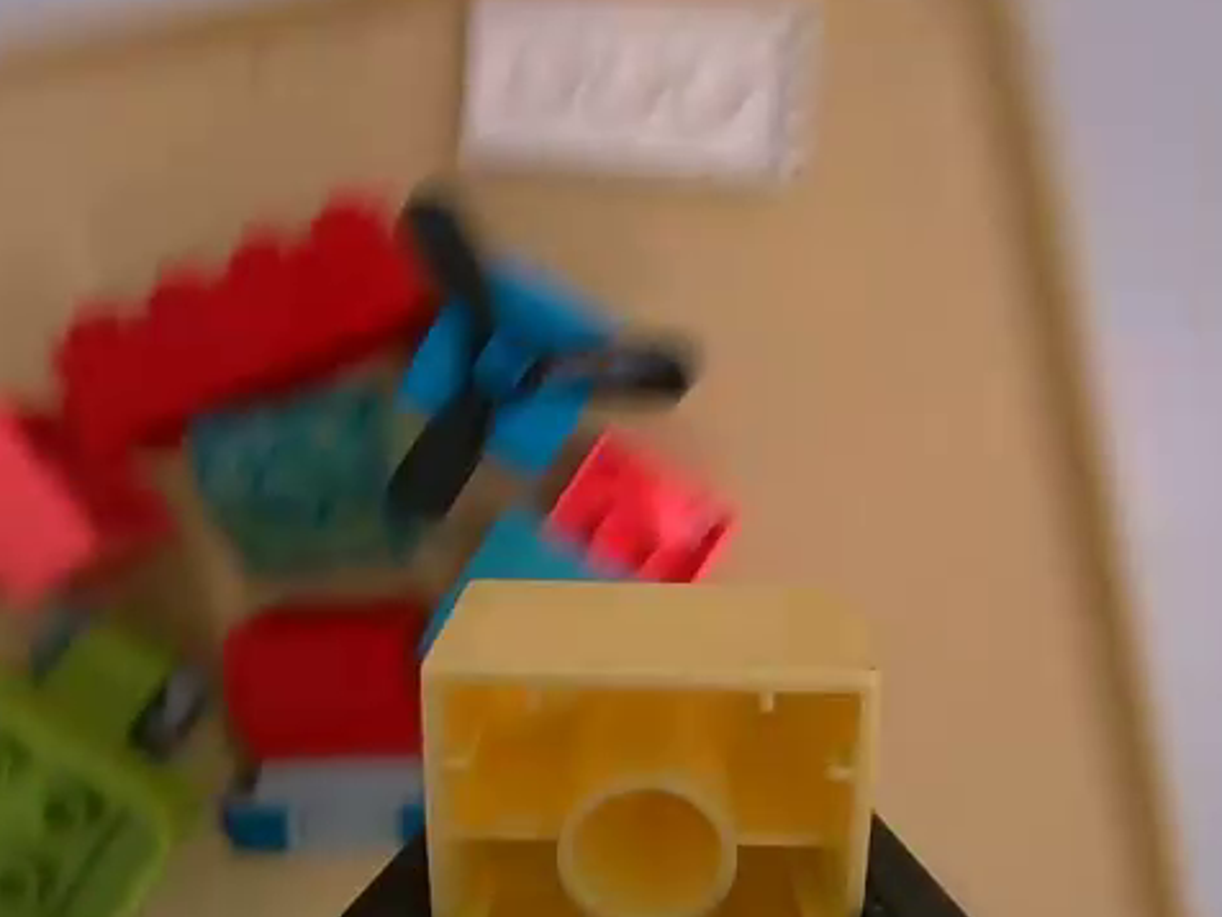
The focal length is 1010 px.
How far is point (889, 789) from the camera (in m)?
0.21
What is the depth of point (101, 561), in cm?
18.4
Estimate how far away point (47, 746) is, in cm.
16.6
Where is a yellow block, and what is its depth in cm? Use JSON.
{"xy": [658, 630], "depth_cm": 8.3}
